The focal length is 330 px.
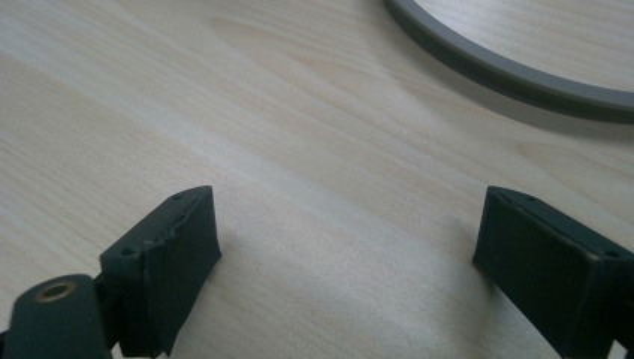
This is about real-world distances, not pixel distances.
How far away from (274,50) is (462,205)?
0.103 meters

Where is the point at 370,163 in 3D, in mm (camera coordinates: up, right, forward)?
(6, 19, 118)

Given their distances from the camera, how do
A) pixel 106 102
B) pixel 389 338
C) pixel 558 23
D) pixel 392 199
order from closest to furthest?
1. pixel 389 338
2. pixel 392 199
3. pixel 106 102
4. pixel 558 23

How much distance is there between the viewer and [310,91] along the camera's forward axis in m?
0.134

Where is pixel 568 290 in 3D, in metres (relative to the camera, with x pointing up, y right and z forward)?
(-0.021, 0.047, 0.060)

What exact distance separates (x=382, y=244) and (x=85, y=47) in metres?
0.157

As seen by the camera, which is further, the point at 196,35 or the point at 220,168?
the point at 196,35

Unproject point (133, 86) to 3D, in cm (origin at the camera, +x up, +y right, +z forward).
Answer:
(4.0, -7.7, 13.7)

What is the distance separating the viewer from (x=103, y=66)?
142 millimetres

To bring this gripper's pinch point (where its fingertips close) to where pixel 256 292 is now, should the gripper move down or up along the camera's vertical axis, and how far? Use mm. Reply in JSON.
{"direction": "down", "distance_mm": 27}

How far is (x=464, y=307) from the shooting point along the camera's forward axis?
0.094 metres

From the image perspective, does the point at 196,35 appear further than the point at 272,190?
Yes

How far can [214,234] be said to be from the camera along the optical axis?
8.6cm

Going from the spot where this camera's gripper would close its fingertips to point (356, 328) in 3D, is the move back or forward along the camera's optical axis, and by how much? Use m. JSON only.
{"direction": "back", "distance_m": 0.021}

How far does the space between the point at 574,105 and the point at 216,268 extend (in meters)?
0.144

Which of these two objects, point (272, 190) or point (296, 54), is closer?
point (272, 190)

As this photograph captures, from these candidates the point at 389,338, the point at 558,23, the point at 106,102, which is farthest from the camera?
the point at 558,23

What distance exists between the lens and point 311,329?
0.299ft

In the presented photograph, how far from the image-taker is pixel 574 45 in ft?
0.486

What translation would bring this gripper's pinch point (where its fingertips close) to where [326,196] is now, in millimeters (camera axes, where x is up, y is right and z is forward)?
(1, -5, -1)

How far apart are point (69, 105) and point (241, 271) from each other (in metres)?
0.103

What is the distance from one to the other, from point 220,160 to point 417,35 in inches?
4.10

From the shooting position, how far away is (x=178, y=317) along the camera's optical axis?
6.9 cm

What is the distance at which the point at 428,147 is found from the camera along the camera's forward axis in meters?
0.121

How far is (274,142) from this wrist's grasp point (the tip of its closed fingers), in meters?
0.033

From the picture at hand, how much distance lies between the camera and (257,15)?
6.24 inches

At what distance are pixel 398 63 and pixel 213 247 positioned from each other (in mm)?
108
